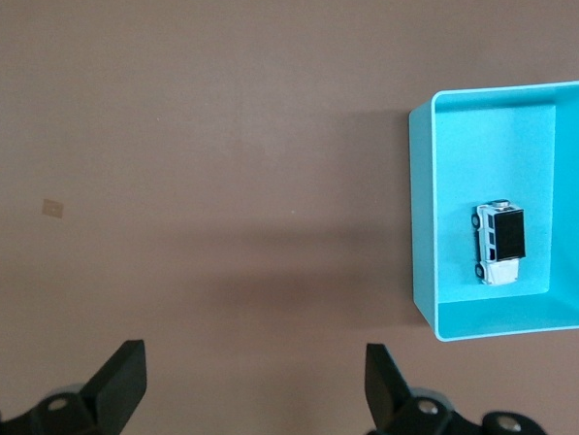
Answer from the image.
(1) How far from the bin at column 422, row 224 is the spot at column 117, row 419, in centimeters?
Solution: 46.8 centimetres
(2) the camera and the bin at column 422, row 224 less than 87 centimetres apart? (yes/no)
Solution: yes
(3) Looking at this photo, what's the depth of the spot at column 379, row 75, in centimeters?
Solution: 53.9 centimetres
(4) The spot at column 219, row 160 is how far from the camera, in centimeters?
Solution: 54.6 centimetres
(5) Is the distance from the camera to the spot at column 221, row 148 greater than the distance to the spot at column 117, row 419? (yes/no)
Solution: yes
